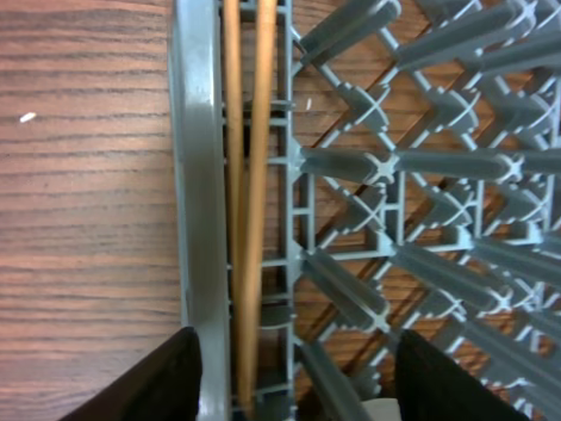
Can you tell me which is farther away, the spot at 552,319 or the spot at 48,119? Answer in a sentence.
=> That's the spot at 552,319.
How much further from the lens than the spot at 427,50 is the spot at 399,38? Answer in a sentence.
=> It's 4.0 cm farther away.
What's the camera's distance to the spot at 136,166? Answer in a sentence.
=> It's about 19.7 cm away.
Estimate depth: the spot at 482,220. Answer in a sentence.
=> The camera is 22.7 cm from the spot at 482,220.
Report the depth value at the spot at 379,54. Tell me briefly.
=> Roughly 20.6 cm.
